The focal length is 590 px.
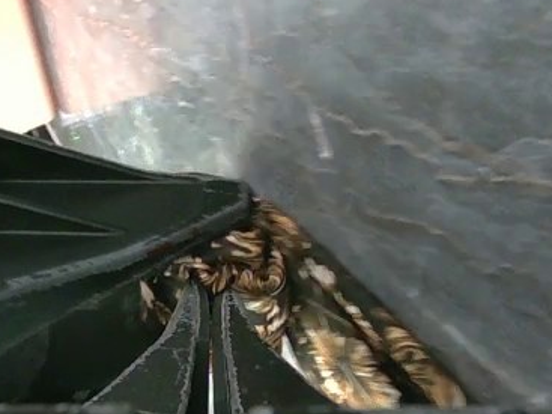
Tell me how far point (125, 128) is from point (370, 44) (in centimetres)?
18.6

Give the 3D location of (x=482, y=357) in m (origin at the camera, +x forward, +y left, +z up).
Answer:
(0.103, -0.035, -0.026)

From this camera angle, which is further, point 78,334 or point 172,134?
point 172,134

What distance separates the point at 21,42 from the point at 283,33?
0.309 meters

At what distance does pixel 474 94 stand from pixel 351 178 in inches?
1.50

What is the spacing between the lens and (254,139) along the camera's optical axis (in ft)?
0.485

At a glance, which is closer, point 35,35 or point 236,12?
point 236,12

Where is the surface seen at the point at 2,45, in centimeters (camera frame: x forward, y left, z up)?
(36.0, 17.4, 10.3)

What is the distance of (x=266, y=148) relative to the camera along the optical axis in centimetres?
14.4

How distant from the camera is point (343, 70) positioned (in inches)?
4.15

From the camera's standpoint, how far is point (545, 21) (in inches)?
2.73

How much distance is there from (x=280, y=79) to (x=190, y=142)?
73 mm

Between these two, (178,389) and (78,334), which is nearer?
(178,389)

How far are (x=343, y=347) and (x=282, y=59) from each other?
6.9 cm

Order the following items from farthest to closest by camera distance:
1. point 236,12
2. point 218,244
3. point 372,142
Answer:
point 218,244
point 236,12
point 372,142

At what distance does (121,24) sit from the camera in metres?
0.210

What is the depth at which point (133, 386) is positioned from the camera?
0.083m

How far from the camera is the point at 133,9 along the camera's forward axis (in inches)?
7.55

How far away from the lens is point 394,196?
0.350 feet

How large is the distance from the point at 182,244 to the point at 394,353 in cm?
5.6

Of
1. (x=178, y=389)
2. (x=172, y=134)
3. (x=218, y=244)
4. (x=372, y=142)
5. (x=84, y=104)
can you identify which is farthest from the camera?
(x=84, y=104)

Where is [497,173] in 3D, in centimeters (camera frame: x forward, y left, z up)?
(8.4, -3.0, 0.5)

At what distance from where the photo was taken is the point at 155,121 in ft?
0.714
